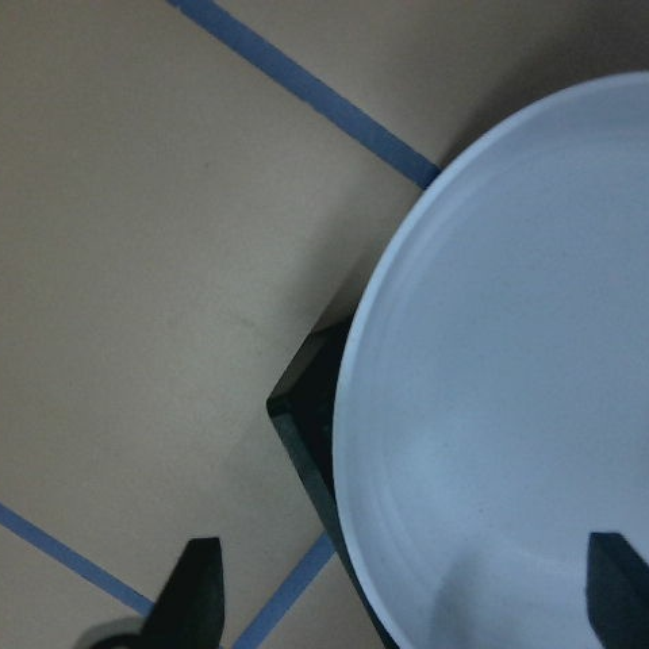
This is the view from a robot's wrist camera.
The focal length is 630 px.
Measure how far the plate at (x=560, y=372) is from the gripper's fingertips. 89 millimeters
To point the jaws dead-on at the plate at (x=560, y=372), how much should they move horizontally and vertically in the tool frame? 58 millimeters right / 36 millimeters up
